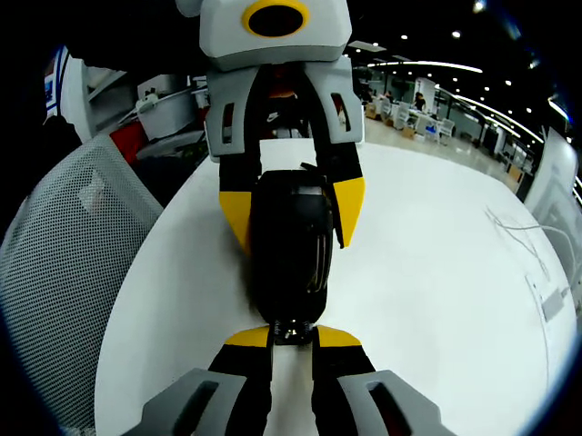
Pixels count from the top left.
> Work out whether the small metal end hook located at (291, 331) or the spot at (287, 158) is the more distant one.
spot at (287, 158)
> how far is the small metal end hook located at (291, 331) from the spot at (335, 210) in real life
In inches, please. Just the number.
3.3
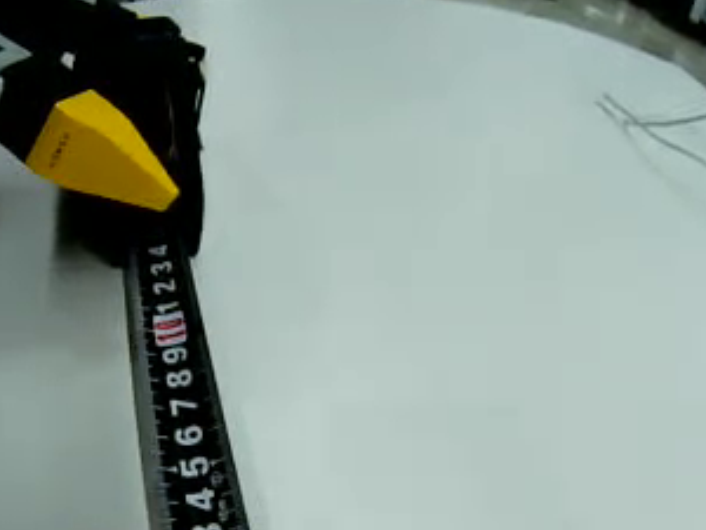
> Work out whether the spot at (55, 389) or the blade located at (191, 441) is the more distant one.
spot at (55, 389)
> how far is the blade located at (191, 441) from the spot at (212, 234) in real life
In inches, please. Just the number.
4.1
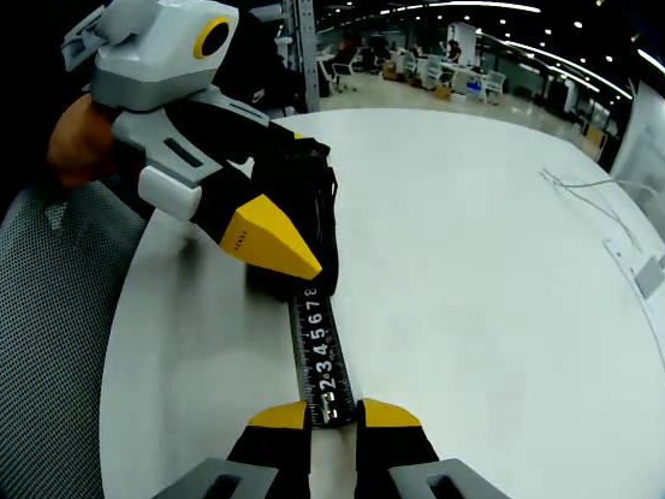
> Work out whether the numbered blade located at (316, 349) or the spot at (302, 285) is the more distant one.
spot at (302, 285)
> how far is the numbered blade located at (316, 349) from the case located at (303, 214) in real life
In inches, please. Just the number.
2.8
